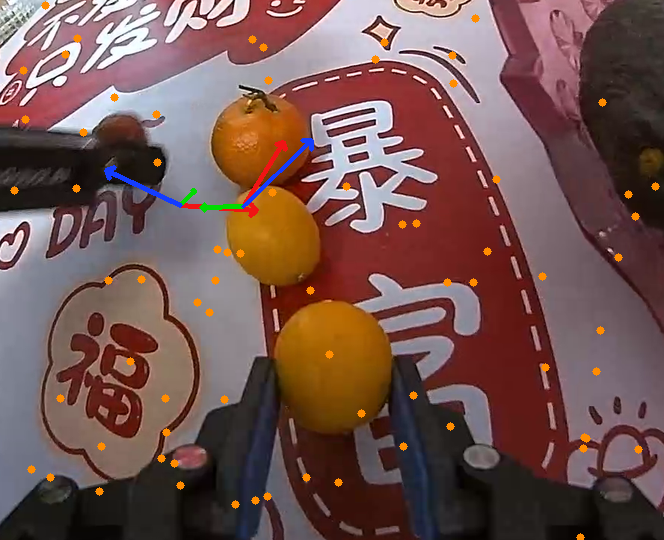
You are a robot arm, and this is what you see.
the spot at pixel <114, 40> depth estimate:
29 centimeters
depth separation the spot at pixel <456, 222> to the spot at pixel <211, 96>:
6 centimeters
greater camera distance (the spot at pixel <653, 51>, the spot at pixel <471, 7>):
the spot at pixel <471, 7>
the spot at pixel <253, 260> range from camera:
15 centimeters
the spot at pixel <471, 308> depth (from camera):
15 centimeters
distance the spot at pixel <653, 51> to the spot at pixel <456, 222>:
10 centimeters
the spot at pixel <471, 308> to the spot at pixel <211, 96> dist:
17 centimeters
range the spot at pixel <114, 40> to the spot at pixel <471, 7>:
26 centimeters
